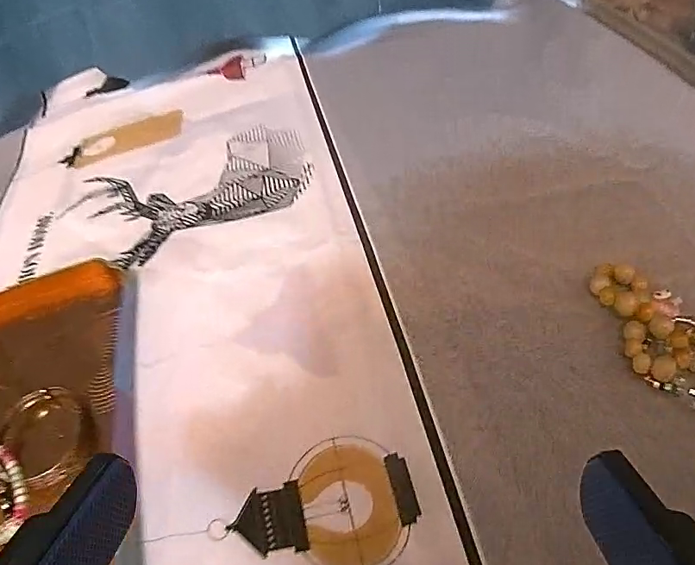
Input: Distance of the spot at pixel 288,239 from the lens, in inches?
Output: 13 inches
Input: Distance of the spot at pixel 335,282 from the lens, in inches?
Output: 12 inches
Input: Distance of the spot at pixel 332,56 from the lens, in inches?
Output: 21 inches
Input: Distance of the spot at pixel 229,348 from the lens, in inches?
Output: 11 inches
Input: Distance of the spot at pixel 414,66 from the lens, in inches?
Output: 19 inches
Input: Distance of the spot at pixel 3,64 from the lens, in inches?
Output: 19 inches
